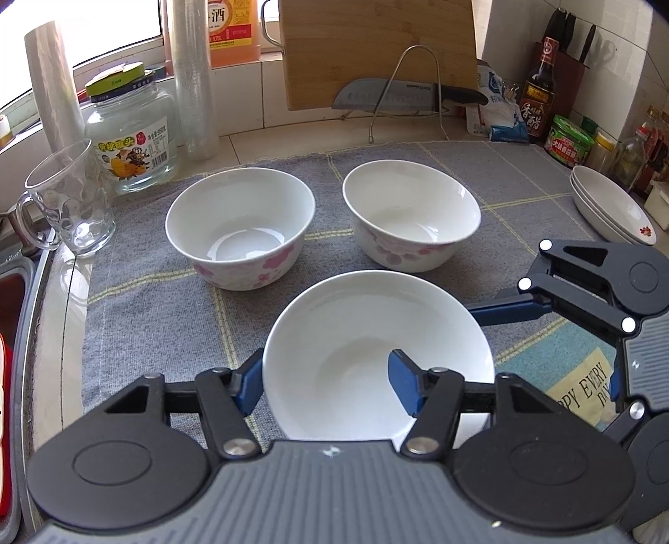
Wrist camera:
Query: Work out how far the rack at (x=396, y=64) is from the camera's viewpoint. (in inches) Reply in plain English. If something is missing from the image, reply "can't see it".
Result: I'd say 14.0 in.
